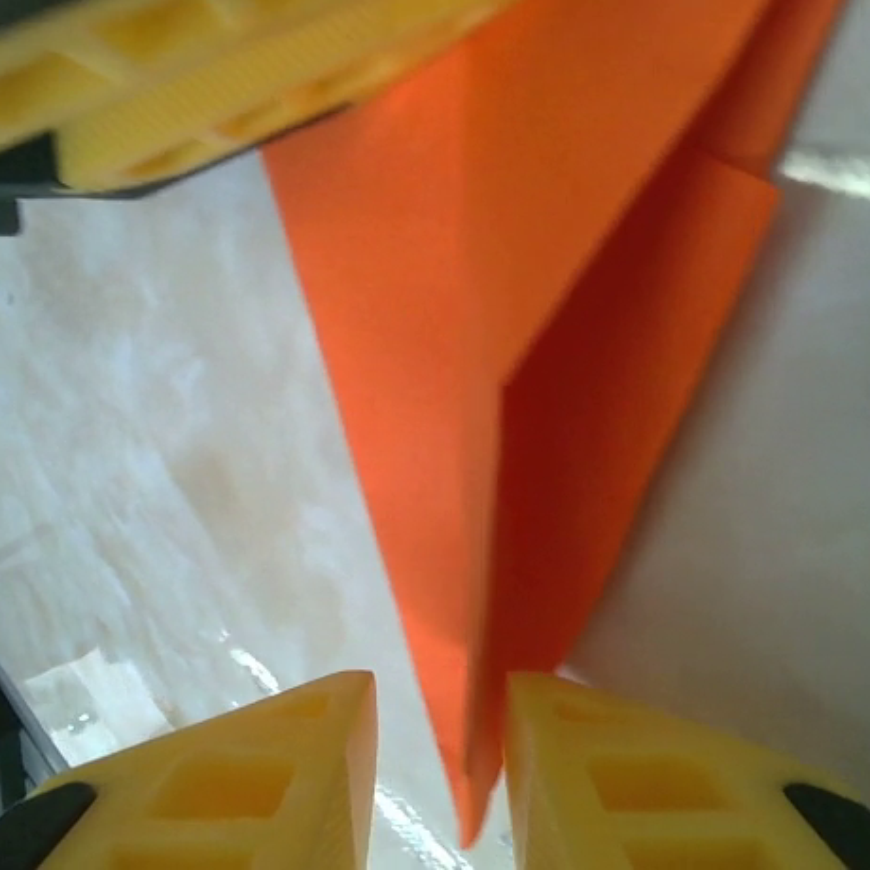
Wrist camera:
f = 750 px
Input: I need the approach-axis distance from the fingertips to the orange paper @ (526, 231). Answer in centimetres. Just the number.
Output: 1.9
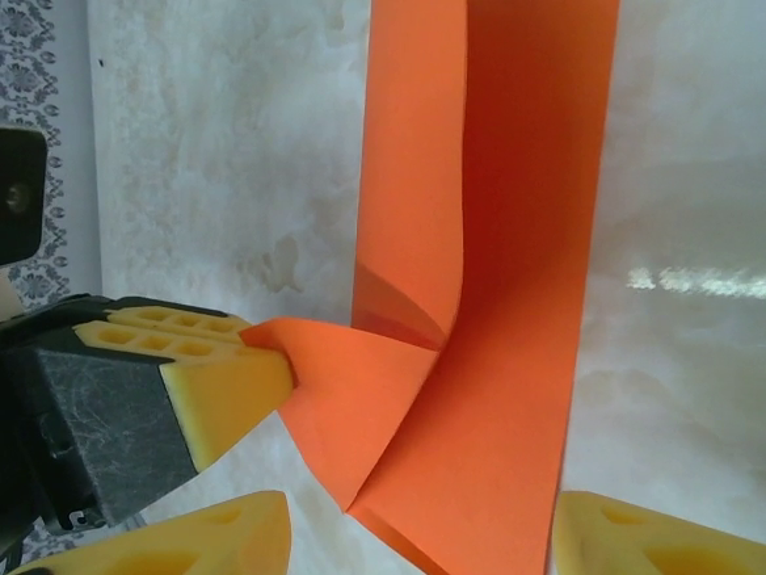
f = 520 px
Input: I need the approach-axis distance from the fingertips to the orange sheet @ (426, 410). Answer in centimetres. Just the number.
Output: 7.5
